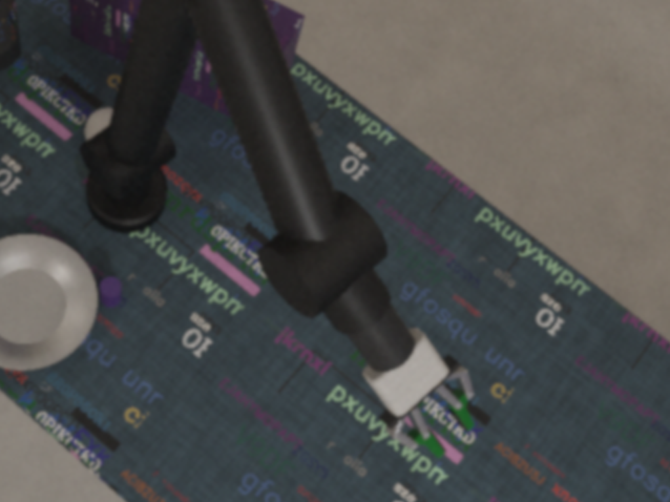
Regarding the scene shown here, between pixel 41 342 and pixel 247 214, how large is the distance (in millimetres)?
294

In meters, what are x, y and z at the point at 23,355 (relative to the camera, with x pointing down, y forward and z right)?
(0.119, 1.382, -0.352)

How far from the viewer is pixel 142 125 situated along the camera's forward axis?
1.211 metres

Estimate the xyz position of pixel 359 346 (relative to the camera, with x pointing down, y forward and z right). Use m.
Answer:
(0.082, 1.066, 0.021)

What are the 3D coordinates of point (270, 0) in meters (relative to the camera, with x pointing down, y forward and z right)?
(-0.284, 1.382, -0.073)

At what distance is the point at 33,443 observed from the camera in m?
2.078

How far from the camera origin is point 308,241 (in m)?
0.988

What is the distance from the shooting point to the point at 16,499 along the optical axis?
6.696ft

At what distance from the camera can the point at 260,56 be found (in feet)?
3.041

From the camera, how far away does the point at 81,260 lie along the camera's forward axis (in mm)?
1425

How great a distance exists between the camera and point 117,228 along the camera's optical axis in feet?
4.759

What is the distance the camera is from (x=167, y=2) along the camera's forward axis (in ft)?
3.160

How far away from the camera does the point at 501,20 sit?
100.52 inches
